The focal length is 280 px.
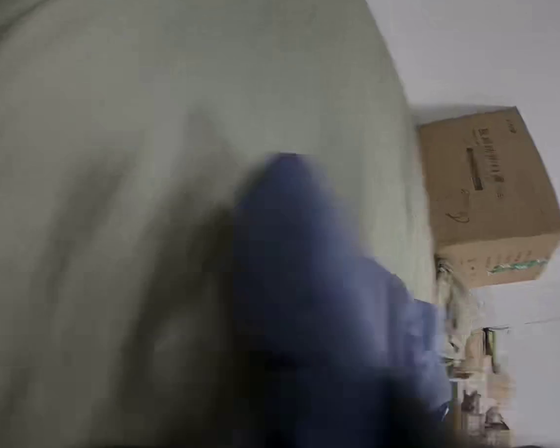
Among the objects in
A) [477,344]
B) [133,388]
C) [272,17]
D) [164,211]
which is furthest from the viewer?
[477,344]

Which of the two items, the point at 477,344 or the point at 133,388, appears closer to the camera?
the point at 133,388

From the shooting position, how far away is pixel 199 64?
0.379 ft

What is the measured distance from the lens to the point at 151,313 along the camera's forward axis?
8.5cm

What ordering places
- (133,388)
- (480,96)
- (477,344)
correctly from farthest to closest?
(477,344) > (480,96) > (133,388)

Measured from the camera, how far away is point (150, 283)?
0.285 feet

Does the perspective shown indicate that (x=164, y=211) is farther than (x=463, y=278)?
No

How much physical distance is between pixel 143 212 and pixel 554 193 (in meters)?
1.113

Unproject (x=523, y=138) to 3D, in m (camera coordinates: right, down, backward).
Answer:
(0.932, -0.363, -0.777)

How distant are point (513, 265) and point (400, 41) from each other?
0.961 meters

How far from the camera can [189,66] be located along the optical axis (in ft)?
0.361

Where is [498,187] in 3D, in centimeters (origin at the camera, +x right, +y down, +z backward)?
(75.7, -14.5, -77.2)

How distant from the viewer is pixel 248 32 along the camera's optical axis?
149mm

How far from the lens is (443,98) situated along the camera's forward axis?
0.940 metres

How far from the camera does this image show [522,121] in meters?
0.807

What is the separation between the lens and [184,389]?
0.086m

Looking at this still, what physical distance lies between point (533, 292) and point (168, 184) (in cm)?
295.1

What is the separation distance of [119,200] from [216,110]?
63 millimetres

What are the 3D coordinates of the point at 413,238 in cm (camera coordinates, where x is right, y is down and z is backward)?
(26.7, 2.8, -51.7)

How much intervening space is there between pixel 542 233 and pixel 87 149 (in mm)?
1033

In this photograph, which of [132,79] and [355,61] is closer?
[132,79]

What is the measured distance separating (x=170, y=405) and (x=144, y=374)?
1.5cm

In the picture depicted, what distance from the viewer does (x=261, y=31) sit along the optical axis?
0.161 m
